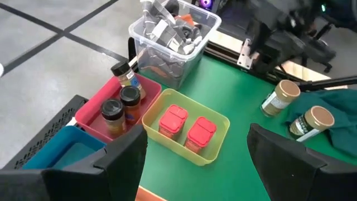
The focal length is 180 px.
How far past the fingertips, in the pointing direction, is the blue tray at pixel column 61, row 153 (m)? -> ~0.228 meters
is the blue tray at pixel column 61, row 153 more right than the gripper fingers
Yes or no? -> No
